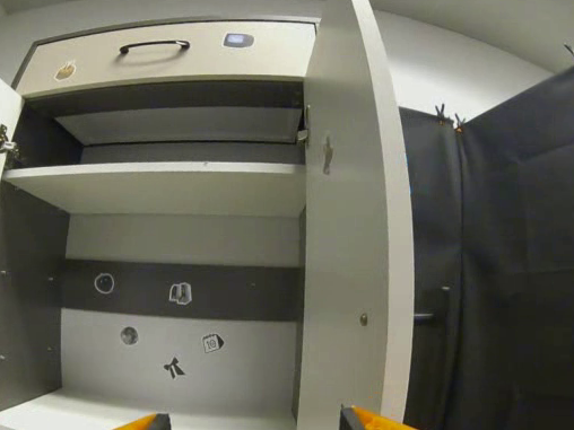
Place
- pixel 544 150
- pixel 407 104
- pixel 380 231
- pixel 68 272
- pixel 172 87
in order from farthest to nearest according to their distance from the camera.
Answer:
pixel 407 104
pixel 544 150
pixel 68 272
pixel 172 87
pixel 380 231

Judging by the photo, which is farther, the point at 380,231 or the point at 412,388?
the point at 412,388

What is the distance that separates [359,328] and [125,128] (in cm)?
62.8

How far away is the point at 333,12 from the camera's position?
31.9 cm

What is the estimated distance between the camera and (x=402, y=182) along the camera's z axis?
0.198 m

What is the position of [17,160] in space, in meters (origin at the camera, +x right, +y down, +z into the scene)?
(-0.429, -0.115, 0.464)

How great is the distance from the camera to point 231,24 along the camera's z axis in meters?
0.538

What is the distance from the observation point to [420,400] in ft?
3.254

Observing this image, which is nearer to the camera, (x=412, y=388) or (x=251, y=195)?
(x=251, y=195)

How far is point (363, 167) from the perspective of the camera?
0.240 metres

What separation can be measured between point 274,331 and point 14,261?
521 millimetres

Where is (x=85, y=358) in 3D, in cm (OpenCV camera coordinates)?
(-43.0, 34.3, 63.1)

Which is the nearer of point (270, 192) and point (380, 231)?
point (380, 231)

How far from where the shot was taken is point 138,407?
567 mm

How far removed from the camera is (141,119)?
614 mm

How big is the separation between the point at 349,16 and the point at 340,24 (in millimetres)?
36

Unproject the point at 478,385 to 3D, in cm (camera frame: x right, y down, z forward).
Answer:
(62.7, 58.0, 91.1)

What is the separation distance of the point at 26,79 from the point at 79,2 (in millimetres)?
1595

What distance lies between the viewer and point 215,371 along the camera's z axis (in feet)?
2.172

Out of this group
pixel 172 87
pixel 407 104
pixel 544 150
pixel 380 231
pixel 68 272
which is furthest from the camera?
pixel 407 104

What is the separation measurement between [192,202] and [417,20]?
1.924 m

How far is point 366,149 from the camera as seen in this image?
0.232m

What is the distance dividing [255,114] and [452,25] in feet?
6.228
